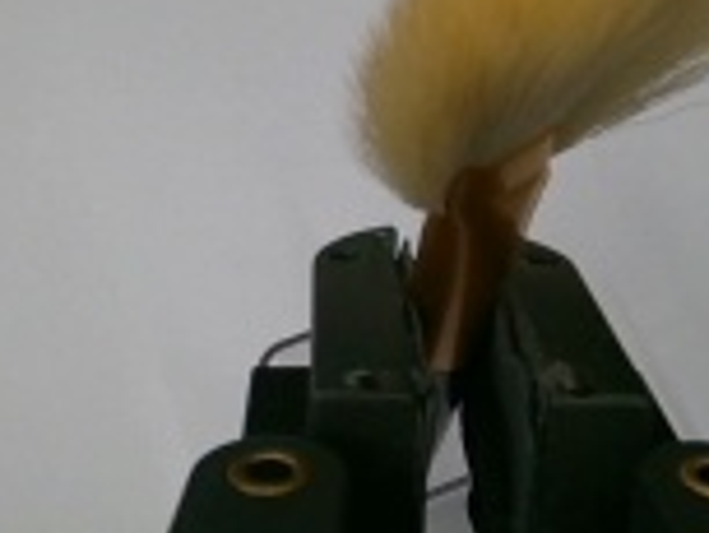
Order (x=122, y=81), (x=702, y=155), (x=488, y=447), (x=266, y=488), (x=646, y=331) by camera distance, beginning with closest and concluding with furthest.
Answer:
(x=266, y=488) < (x=488, y=447) < (x=646, y=331) < (x=702, y=155) < (x=122, y=81)

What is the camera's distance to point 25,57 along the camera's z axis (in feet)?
1.288

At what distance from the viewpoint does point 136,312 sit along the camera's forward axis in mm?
346

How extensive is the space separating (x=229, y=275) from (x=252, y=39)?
0.099m

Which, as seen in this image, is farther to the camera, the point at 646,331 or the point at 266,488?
the point at 646,331

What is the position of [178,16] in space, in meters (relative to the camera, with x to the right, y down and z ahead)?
(-0.070, -0.099, 0.395)

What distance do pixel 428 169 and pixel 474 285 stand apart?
0.013m

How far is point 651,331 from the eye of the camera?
330 millimetres

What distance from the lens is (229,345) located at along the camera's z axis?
33.8 centimetres

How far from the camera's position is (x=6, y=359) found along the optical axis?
0.343m

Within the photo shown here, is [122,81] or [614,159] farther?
[122,81]

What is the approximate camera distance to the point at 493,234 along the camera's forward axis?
0.300ft

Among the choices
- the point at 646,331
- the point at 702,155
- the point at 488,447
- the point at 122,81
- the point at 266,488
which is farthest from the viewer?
the point at 122,81

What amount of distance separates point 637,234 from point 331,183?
107 mm

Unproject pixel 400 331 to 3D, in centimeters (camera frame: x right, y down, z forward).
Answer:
(0.4, 0.6, 9.0)

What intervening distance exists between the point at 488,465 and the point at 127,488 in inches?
9.89

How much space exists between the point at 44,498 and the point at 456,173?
0.271 metres

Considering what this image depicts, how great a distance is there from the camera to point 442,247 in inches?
3.70

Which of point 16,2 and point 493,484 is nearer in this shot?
point 493,484

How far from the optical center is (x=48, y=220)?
0.363m

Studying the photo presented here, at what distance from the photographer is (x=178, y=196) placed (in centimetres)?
36.3

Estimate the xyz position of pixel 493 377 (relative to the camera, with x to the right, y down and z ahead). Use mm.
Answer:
(13, 10, 92)

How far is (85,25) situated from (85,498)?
0.614 feet
